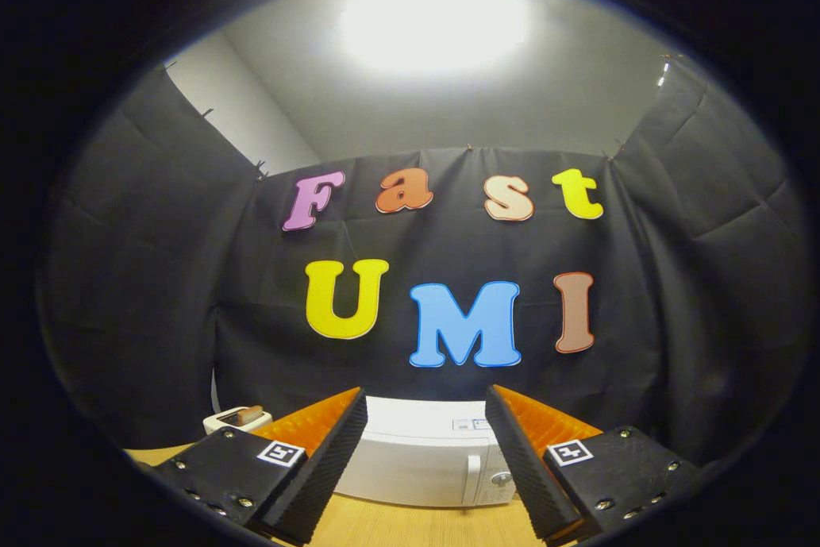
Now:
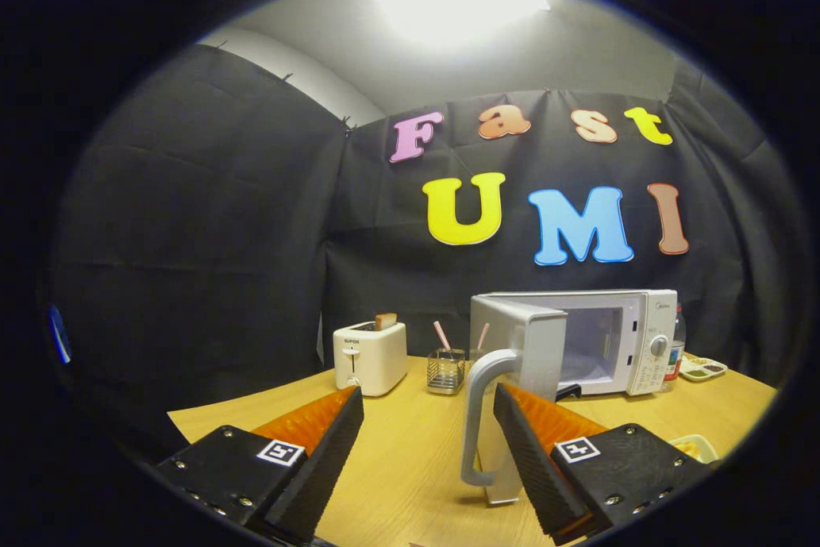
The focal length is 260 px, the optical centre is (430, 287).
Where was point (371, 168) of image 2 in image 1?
[265, 233]
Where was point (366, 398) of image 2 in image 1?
hidden
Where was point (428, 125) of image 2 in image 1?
[327, 187]
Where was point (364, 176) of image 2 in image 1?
[257, 241]
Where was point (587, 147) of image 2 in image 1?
[493, 227]
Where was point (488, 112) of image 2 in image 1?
[393, 176]
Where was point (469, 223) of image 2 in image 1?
[345, 316]
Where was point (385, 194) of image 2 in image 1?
[271, 268]
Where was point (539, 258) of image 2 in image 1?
[414, 359]
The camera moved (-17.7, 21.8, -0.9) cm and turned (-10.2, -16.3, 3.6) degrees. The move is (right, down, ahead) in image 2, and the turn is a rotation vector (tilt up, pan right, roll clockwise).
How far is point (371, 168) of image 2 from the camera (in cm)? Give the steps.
In image 1: (265, 233)
Lens distortion: too large to triangulate
Estimated depth: about 107.2 cm
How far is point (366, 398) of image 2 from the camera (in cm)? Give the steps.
In image 1: hidden, so can't triangulate
Estimated depth: about 51.3 cm
